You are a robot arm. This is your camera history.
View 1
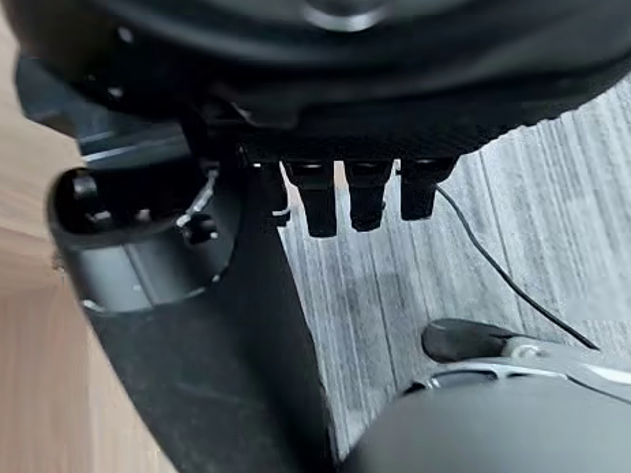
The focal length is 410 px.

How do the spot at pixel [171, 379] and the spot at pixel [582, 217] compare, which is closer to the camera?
The spot at pixel [171, 379]
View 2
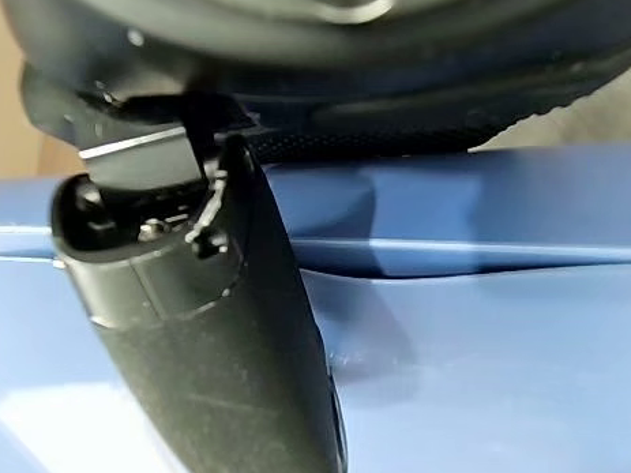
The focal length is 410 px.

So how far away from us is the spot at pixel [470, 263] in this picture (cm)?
9.7 cm
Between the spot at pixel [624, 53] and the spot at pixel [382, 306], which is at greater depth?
The spot at pixel [382, 306]
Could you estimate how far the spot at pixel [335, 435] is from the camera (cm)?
8.9 cm
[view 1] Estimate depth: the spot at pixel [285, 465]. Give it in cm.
8.1 cm
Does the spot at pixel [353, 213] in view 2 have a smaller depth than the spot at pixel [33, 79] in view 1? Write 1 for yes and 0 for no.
0
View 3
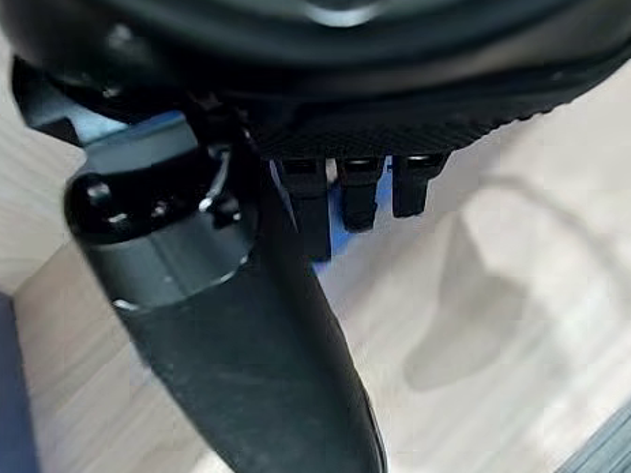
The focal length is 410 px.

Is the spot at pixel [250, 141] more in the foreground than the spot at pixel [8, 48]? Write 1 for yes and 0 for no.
1
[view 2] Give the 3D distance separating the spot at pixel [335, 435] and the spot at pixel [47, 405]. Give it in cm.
9.2 cm
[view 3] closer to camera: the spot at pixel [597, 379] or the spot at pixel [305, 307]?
The spot at pixel [305, 307]
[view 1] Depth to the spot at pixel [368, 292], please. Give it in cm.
61.9 cm
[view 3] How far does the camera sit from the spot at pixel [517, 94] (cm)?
6.0 cm
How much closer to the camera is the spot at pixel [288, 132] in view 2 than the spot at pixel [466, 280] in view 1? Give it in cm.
51.1 cm
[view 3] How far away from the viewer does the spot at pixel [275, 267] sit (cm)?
6.4 cm
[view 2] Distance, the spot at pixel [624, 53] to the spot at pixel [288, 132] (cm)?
5.2 cm
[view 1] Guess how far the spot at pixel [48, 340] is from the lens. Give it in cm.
51.9 cm
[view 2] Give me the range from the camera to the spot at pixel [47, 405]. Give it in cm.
12.3 cm
